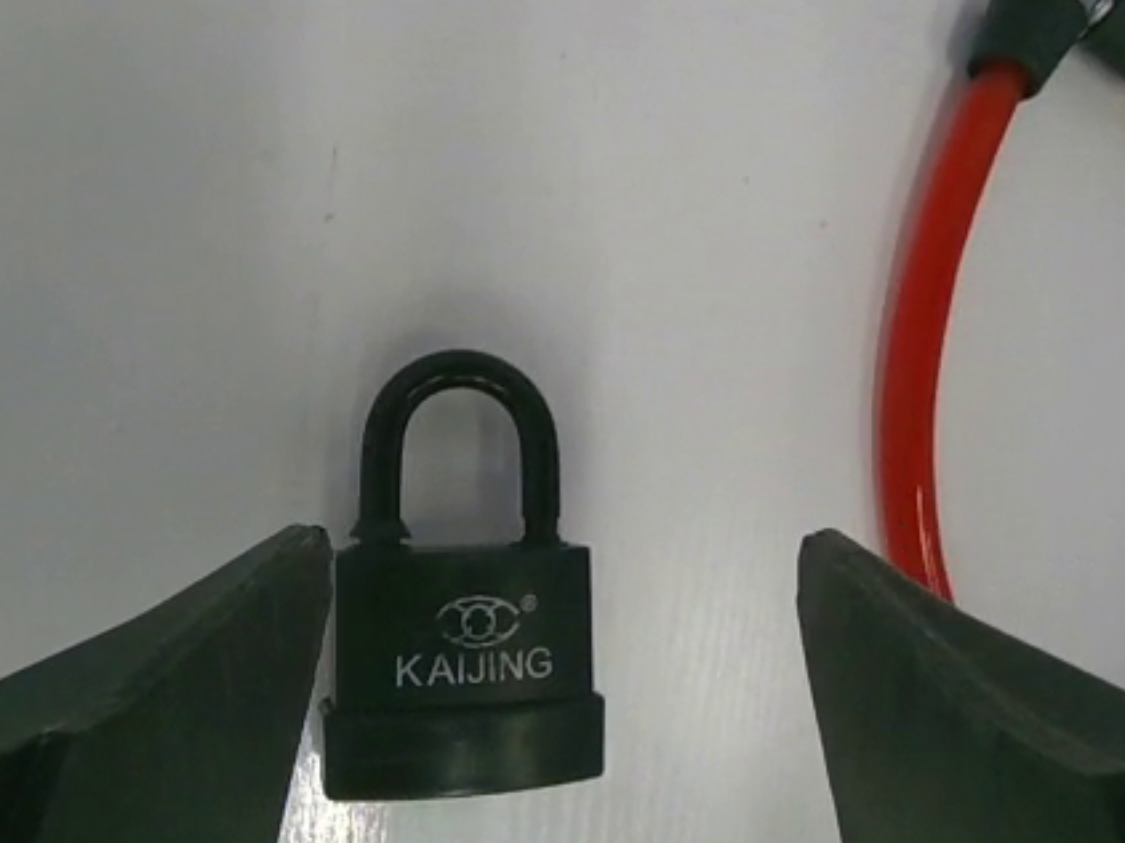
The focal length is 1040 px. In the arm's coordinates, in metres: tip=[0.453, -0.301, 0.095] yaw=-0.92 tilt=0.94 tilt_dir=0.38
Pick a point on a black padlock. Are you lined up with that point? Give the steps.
Black padlock: pixel (462, 644)
Where the gripper would land if it went straight down: (437, 517)
Gap right in the picture ~ 0.000 m
Gap up in the picture ~ -0.024 m
Picture right, in the arm's axes = (cos(yaw), sin(yaw)) = (cos(-0.92), sin(-0.92)) = (0.606, -0.796)
Picture up, in the arm's axes = (-sin(yaw), cos(yaw)) = (0.796, 0.606)
Move = gap right * picture right + gap up * picture up = 0.000 * (0.606, -0.796) + (-0.024) * (0.796, 0.606) = (-0.019, -0.015) m
Target = tip + move = (0.453, -0.301) + (-0.019, -0.015) = (0.434, -0.316) m
Distance to move = sqrt((-0.019)**2 + (-0.015)**2) = 0.024 m
Lined up (within 0.02 m)? 0.024 >= 0.02, so no
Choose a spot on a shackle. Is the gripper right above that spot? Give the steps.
Shackle: pixel (457, 369)
Where the gripper would land if it went straight down: (437, 517)
Gap right in the picture ~ 0.002 m
Gap up in the picture ~ 0.030 m
Picture right, in the arm's axes = (cos(yaw), sin(yaw)) = (cos(-0.92), sin(-0.92)) = (0.606, -0.796)
Picture up, in the arm's axes = (-sin(yaw), cos(yaw)) = (0.796, 0.606)
Move = gap right * picture right + gap up * picture up = 0.002 * (0.606, -0.796) + 0.030 * (0.796, 0.606) = (0.025, 0.017) m
Target = tip + move = (0.453, -0.301) + (0.025, 0.017) = (0.478, -0.284) m
Distance to move = sqrt(0.025**2 + 0.017**2) = 0.030 m
Lined up (within 0.02 m)? 0.030 >= 0.02, so no
